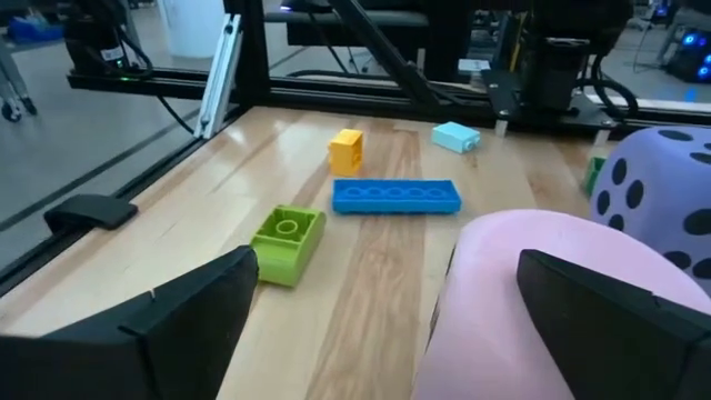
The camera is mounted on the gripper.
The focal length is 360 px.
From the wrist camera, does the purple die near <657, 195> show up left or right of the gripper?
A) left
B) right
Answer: B
